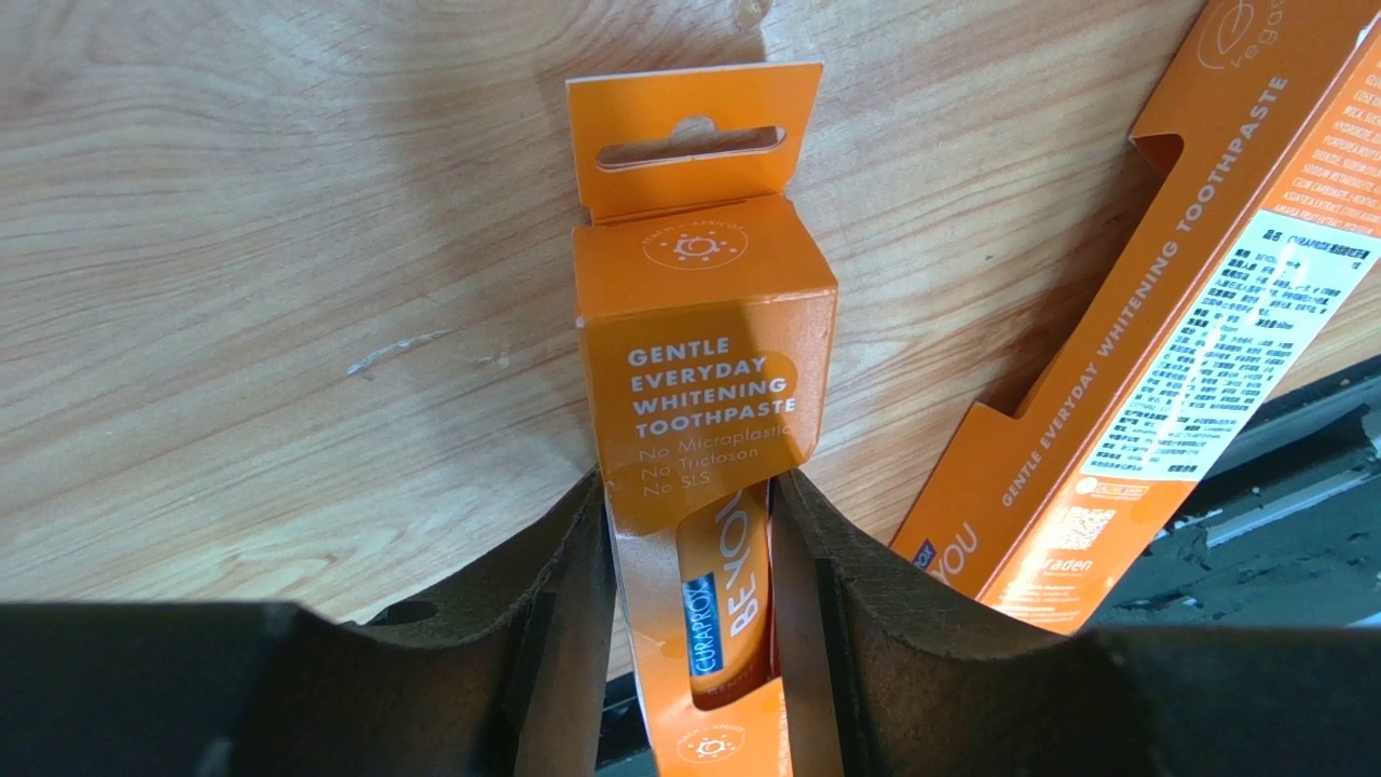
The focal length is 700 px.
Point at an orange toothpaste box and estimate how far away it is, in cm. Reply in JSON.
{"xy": [707, 289], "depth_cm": 9.8}
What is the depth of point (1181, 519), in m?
0.215
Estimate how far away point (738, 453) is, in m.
0.113
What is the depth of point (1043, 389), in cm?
14.3
